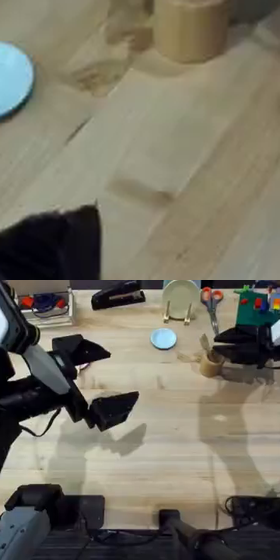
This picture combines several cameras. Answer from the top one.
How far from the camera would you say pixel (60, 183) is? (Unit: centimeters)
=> It's about 42.5 cm away.
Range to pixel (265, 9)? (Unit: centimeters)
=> Close to 53.2 cm.
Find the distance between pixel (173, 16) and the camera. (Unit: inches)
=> Approximately 18.2 in.
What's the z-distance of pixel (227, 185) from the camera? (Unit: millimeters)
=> Approximately 427 mm.
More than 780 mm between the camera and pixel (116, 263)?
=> nope
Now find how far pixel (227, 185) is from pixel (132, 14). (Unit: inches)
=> Approximately 7.1 in.
